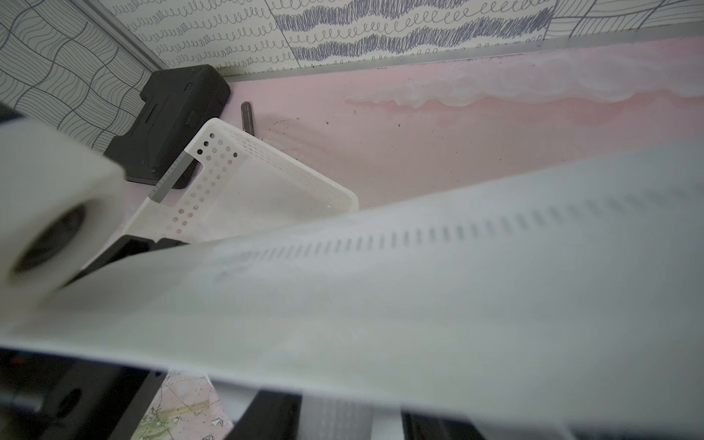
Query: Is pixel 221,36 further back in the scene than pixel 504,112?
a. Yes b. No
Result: a
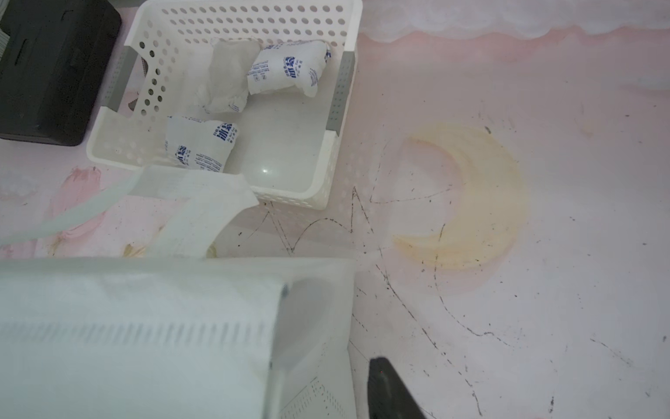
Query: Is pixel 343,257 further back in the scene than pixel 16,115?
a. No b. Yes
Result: a
